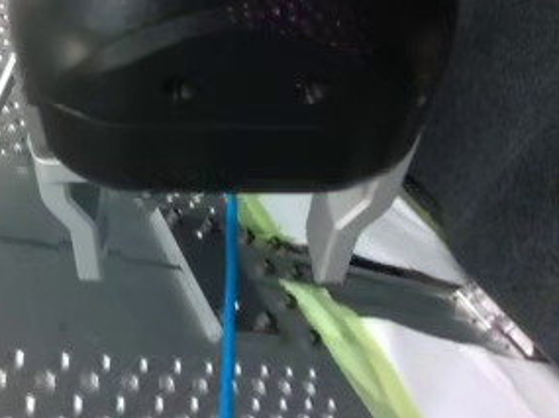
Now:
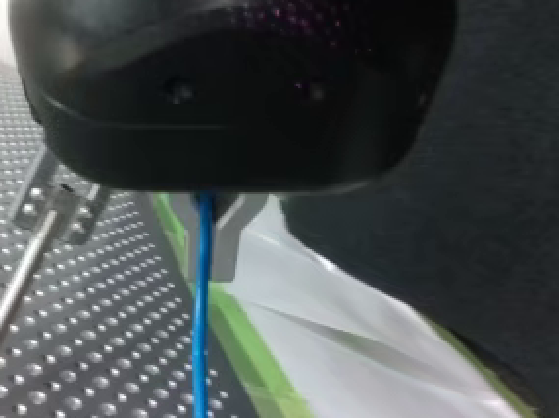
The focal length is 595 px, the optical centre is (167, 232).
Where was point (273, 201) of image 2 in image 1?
hidden
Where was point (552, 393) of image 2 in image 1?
[446, 195]
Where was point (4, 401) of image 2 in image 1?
[17, 136]
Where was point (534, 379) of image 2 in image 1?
[433, 186]
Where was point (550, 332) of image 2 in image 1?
[450, 145]
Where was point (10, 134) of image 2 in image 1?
out of view
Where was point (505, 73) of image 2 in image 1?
out of view
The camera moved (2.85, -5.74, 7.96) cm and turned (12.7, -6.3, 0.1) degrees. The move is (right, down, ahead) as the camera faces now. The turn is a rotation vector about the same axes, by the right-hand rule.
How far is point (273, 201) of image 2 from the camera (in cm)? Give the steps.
In image 1: hidden, so can't triangulate
Estimated depth ≈ 96.4 cm
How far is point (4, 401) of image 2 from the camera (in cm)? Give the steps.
In image 1: (17, 136)
Lens distortion: small
Corrected for the turn = (17, 136) rotated by (-12.7, 6.3, -0.1) degrees = (86, 270)
Parallax in y = 270 - 401 = -131 px
Pixels from centre = 270 - 232 = 38 px
Depth = (focal length × move down - pixels from centre × move ahead) / parallax = (595 × (-5.74) - 38 × 7.96) / (-131) = (-3415.3 - 302.48) / (-131) = -3717.78 / (-131) = 28.4 cm
